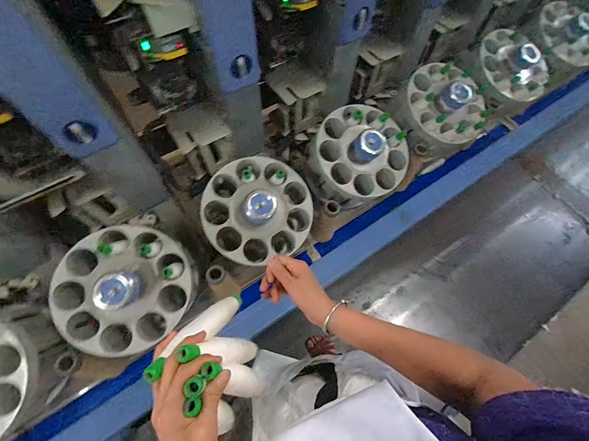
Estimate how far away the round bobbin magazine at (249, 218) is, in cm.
60.9
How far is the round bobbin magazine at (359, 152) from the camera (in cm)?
69.0
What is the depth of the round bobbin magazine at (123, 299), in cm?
53.9
